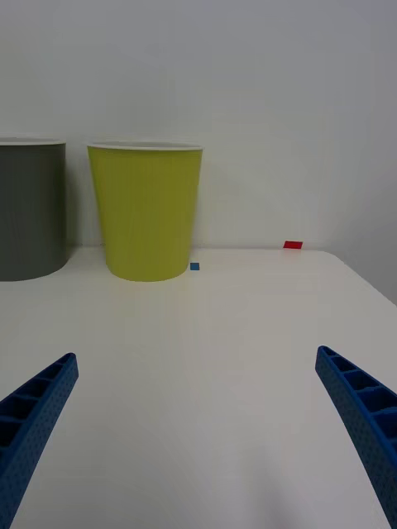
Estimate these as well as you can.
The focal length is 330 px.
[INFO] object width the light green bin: 17.1cm.
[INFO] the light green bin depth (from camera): 52.6cm.
